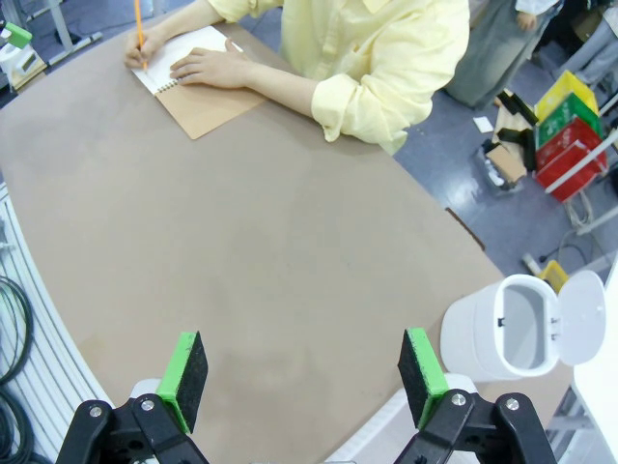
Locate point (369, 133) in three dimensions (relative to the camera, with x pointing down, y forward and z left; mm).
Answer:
(-179, 567, -99)

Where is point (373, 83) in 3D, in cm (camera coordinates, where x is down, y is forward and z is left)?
(-26.5, 54.8, -10.6)

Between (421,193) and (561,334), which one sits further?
(421,193)

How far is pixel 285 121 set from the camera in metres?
0.598

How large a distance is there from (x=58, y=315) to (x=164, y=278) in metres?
0.179

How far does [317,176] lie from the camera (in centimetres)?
56.4

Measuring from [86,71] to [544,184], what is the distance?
2377 mm

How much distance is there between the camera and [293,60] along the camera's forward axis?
2.420 ft

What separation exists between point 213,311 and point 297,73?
1.596 ft

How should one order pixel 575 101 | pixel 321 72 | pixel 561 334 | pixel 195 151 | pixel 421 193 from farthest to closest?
pixel 575 101 > pixel 321 72 > pixel 421 193 > pixel 195 151 > pixel 561 334

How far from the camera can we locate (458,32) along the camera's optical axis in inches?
19.49

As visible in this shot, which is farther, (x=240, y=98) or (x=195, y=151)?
(x=240, y=98)

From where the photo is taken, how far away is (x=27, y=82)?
1200 millimetres

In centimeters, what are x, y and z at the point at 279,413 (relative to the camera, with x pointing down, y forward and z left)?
(22.5, 42.1, 4.0)

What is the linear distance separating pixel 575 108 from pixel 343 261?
7.274ft

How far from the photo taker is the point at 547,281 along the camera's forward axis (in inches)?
58.37

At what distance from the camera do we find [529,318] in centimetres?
45.2

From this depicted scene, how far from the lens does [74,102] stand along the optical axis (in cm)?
54.7

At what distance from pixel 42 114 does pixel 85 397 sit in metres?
0.549

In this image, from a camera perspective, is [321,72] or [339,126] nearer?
[339,126]

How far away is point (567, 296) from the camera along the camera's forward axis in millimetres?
374

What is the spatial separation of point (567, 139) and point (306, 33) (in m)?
1.808

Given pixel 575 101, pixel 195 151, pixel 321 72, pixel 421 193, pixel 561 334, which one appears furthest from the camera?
pixel 575 101
